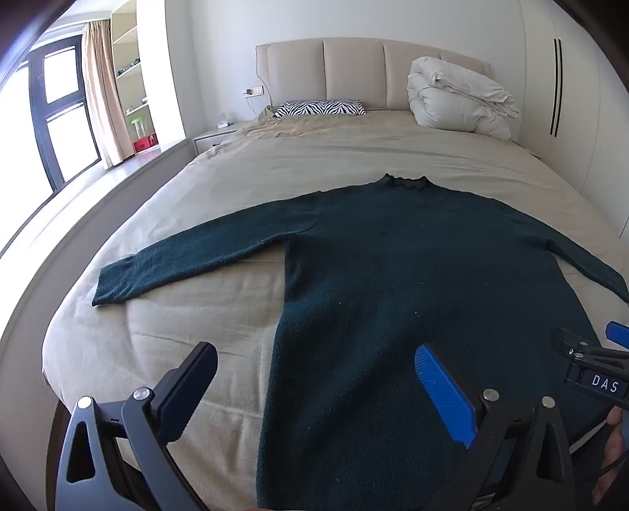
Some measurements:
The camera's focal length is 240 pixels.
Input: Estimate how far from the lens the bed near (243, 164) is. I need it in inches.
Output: Estimated at 24.8 in.
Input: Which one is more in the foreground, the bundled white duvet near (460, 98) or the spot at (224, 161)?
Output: Closer: the spot at (224, 161)
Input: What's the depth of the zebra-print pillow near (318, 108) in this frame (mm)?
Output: About 1285 mm.
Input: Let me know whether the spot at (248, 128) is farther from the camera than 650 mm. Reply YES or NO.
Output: YES
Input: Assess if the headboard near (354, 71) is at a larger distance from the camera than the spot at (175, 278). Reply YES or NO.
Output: YES
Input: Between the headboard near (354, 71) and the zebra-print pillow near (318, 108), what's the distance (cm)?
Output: My estimate is 44.0 cm.
